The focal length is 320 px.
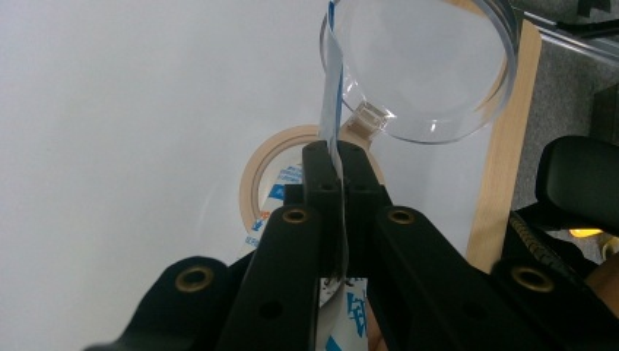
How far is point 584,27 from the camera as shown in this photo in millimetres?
1100

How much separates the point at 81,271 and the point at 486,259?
327 mm

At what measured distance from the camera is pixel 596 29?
1.075 m

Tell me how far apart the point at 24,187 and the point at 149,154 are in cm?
9.3

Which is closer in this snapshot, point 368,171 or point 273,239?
point 273,239

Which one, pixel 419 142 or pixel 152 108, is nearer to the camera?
pixel 419 142

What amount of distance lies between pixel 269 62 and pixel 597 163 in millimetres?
348

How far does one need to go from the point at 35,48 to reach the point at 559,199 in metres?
0.496

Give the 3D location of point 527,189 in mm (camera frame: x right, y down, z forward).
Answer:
(689, 42, 993)

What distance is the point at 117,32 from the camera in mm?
273

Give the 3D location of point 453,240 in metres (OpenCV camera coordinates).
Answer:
(0.124, 0.055, 0.271)

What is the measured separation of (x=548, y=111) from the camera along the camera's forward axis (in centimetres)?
106.7

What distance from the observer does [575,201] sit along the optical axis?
31.3cm

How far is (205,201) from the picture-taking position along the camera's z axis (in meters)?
0.253

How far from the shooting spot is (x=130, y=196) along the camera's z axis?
0.247 meters

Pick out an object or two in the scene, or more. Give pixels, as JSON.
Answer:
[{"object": "clear round plastic container", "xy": [431, 66]}]

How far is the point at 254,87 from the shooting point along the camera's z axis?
10.91 inches

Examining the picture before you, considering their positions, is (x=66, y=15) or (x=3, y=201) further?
(x=66, y=15)
